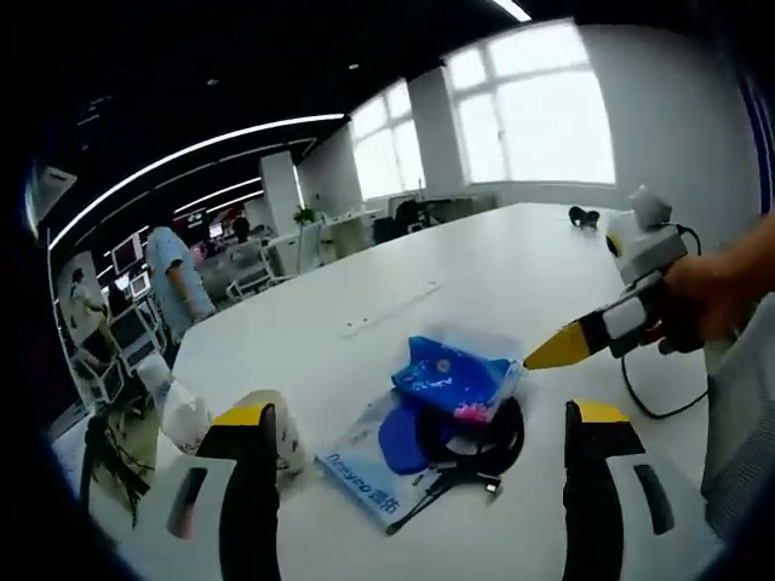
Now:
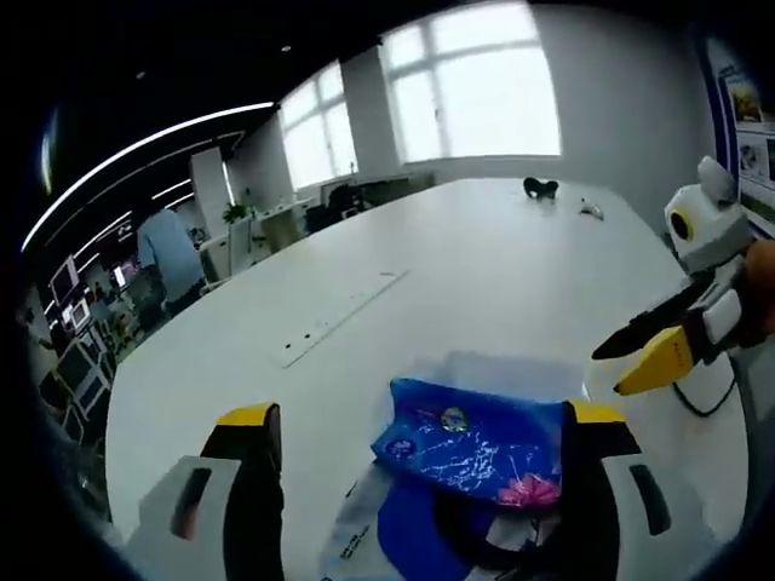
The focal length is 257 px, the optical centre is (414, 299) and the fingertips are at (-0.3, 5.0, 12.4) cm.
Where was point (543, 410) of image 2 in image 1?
[492, 364]
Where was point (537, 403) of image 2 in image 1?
[490, 360]
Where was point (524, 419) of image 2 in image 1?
[481, 369]
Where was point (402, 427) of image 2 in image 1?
[413, 369]
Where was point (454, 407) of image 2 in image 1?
[445, 359]
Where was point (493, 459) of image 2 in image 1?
[460, 391]
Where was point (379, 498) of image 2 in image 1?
[387, 409]
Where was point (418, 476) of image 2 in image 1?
[414, 395]
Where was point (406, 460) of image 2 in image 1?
[410, 386]
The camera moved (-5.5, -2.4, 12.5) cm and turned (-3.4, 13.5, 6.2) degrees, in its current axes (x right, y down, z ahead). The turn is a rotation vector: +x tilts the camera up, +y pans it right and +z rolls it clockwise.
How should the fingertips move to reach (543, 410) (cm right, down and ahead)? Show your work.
Same point in image 1: (492, 364)
Lens distortion: too large to triangulate
Depth ~ 13.3 cm
Right of the camera ~ 7.9 cm
Down from the camera ~ 6.9 cm
Offset = (right, down, depth) - fingertips = (7.9, 6.9, 13.3) - (-0.3, 5.0, 12.4) = (8.2, 1.9, 0.9) cm
Between the fingers? no
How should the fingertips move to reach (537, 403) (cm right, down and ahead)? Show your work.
Same point in image 1: (490, 360)
Lens distortion: too large to triangulate
Depth ~ 13.8 cm
Right of the camera ~ 7.7 cm
Down from the camera ~ 6.5 cm
Offset = (right, down, depth) - fingertips = (7.7, 6.5, 13.8) - (-0.3, 5.0, 12.4) = (8.0, 1.5, 1.4) cm
Between the fingers? no
